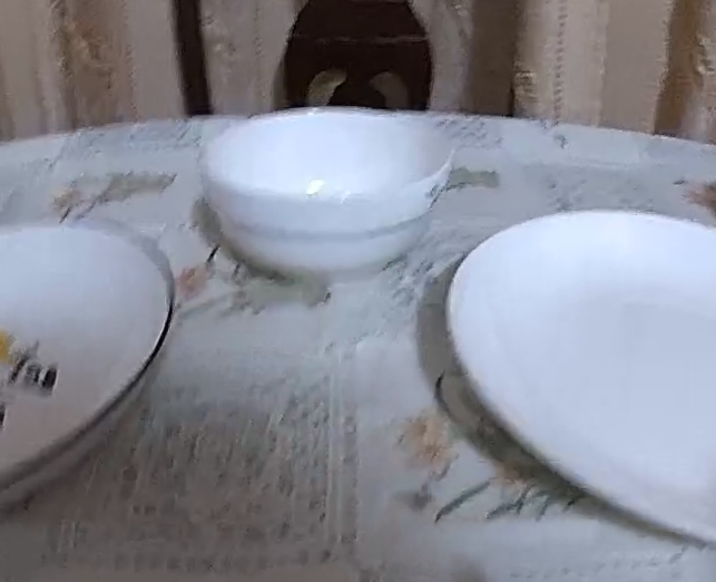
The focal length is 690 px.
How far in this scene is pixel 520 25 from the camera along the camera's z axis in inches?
24.55

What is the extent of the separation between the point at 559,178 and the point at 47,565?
36.6cm

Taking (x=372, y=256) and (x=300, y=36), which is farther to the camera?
(x=300, y=36)

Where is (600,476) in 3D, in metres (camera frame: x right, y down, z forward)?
(0.071, 0.052, 0.185)

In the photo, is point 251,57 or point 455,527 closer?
point 455,527

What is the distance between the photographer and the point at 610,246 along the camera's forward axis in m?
0.317

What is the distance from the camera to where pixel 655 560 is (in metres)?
0.186

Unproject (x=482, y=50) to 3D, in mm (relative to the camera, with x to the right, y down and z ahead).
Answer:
(138, -279, 745)

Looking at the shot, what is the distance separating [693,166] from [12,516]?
0.475m

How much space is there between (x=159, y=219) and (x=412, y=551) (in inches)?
9.92

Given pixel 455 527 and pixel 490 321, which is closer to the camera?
pixel 455 527

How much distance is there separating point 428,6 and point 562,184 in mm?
398

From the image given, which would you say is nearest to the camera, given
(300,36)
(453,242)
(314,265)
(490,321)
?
(490,321)

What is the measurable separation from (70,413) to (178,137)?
10.34 inches

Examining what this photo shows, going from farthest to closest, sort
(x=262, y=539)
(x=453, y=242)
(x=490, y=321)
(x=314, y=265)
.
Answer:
(x=453, y=242), (x=314, y=265), (x=490, y=321), (x=262, y=539)

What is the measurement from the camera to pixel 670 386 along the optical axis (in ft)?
0.845

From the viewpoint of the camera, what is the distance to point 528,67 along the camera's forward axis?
63.5 centimetres

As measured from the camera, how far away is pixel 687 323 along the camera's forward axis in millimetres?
296

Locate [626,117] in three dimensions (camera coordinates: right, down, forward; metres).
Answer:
(0.266, -0.184, 0.646)

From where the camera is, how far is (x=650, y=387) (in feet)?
0.840

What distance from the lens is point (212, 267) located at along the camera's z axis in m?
0.330

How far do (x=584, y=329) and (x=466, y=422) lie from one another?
3.32 inches

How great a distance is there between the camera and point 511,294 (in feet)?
0.930
